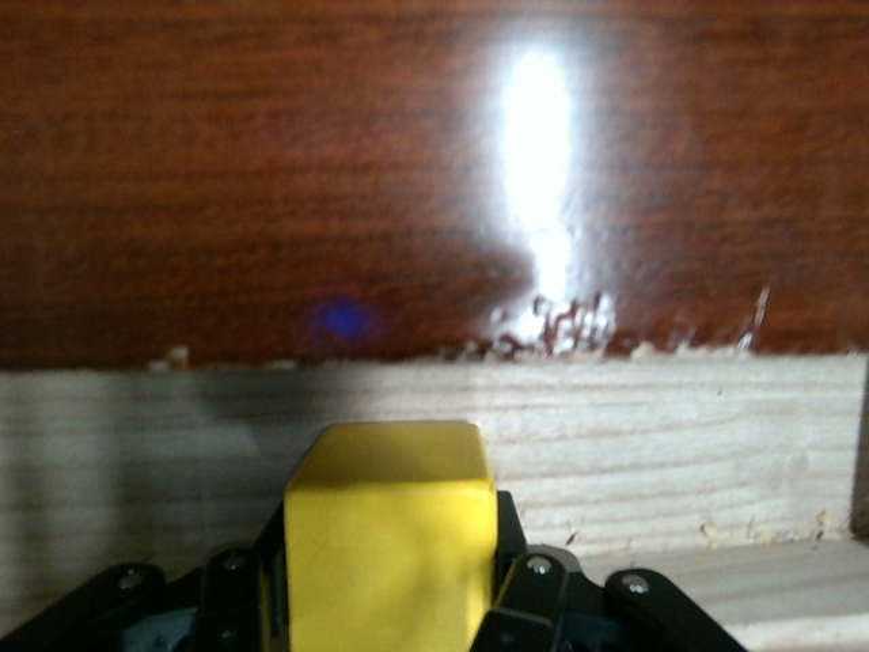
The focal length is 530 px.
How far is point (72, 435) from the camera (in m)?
0.160
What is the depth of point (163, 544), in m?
0.168
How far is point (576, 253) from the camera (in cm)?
8.1
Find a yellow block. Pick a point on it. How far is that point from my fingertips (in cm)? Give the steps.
Where the fingertips would meet: at (403, 519), depth ≈ 16.4 cm
Yellow block: at (390, 505), depth ≈ 11.8 cm
Ahead = object depth − fingertip depth = 11.8 − 16.4 = -4.6 cm
Right of the fingertips ≈ 0.0 cm
Down from the fingertips ≈ -2.0 cm
Total distance = √(ahead² + right² + down²) = √((-4.6)² + 0.0² + (-2.0)²) = 5.0 cm
